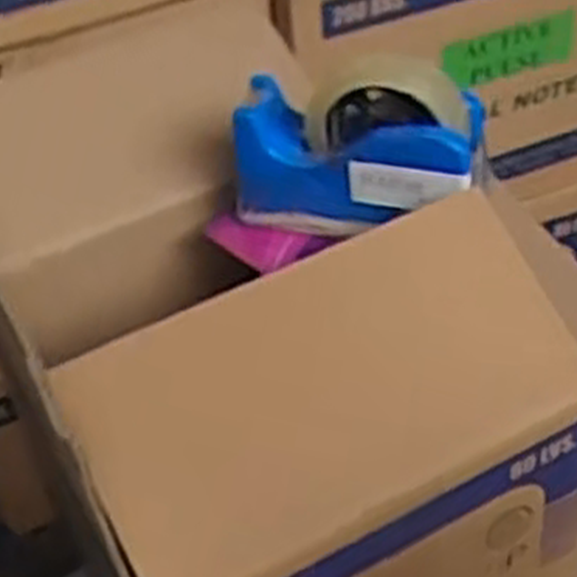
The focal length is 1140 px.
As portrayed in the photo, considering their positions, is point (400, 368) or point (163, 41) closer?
point (400, 368)

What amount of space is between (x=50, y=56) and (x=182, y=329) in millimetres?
346

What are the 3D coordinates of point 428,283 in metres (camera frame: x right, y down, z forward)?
(0.077, -0.003, 0.620)

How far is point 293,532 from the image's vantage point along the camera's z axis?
566 millimetres

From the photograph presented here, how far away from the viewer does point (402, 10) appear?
0.919 meters

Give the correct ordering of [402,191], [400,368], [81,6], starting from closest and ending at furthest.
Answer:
[400,368] < [402,191] < [81,6]

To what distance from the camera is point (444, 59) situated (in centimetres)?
95.9

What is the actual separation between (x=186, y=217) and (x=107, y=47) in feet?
0.515

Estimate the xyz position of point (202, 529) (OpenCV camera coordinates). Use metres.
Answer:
(-0.042, 0.117, 0.554)

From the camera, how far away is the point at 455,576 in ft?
2.163

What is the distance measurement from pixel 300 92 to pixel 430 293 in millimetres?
300

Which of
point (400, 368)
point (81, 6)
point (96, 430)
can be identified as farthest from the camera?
point (81, 6)

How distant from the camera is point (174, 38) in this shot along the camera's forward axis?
835 mm

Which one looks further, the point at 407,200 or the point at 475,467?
the point at 407,200

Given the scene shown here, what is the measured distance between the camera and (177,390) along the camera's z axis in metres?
0.566

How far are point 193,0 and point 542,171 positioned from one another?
41.1cm

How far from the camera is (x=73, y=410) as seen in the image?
1.794 feet

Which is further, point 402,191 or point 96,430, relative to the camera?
point 402,191

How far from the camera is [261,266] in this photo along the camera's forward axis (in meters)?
0.762

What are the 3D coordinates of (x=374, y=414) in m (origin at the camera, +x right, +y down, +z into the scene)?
(0.045, 0.065, 0.587)

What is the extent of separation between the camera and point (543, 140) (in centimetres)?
106.2

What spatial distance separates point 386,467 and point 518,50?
520 millimetres

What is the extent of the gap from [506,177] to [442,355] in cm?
51.2
